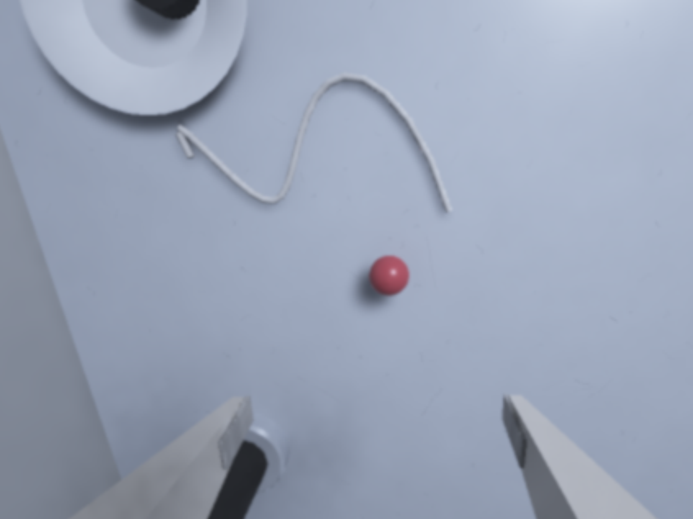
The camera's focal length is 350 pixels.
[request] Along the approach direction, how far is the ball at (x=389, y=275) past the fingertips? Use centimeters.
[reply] approximately 17.5 centimeters
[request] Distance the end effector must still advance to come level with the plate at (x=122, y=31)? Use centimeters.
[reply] approximately 22.5 centimeters
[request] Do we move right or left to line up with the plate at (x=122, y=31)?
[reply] left
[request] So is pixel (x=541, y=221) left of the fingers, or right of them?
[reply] right
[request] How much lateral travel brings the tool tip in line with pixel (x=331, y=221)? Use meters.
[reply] left: 0.057 meters
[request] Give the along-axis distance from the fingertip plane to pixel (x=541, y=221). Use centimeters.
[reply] approximately 20.8 centimeters
